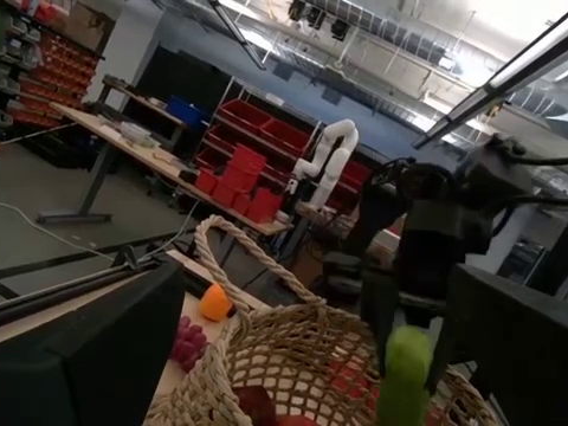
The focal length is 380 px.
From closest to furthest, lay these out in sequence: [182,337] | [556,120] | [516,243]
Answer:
[182,337]
[556,120]
[516,243]

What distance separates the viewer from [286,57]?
16.832ft

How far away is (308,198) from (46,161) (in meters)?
3.29

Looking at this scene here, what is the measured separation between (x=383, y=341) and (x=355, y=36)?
476.1 cm

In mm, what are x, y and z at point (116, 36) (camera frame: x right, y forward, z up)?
(-2269, 5201, 2398)

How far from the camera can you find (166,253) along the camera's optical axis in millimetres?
958

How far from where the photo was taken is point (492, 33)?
323.0cm

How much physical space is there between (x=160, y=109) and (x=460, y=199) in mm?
4832

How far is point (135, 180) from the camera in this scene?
523.5cm

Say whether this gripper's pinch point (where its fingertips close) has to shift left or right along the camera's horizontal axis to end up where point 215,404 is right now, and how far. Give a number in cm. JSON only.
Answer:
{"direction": "left", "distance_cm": 6.1}

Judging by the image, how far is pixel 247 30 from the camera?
507.7 cm

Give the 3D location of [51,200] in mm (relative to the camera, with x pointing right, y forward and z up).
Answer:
(-2032, 3345, 109)

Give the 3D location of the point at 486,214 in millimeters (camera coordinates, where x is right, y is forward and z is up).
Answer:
(186, 347, -2)

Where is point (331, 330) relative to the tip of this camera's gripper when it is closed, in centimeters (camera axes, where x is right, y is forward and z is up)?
(4.4, 33.4, -11.6)

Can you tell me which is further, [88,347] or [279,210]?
[279,210]

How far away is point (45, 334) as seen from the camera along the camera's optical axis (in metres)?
0.07

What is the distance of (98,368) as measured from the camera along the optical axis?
0.219ft

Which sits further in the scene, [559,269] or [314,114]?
[314,114]

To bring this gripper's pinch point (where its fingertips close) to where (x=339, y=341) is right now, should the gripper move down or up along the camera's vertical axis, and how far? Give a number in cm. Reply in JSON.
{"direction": "down", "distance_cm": 13.0}

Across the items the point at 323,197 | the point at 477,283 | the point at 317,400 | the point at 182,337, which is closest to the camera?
the point at 477,283

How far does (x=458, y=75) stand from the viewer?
3.60 meters

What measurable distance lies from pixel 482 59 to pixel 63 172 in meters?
4.37

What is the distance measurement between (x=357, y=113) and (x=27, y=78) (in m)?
3.96

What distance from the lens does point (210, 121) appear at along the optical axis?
4.75 metres

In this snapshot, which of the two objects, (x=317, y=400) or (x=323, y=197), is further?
(x=323, y=197)

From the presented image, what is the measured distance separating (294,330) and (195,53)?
554.8cm

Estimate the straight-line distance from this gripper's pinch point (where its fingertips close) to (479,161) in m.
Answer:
0.31
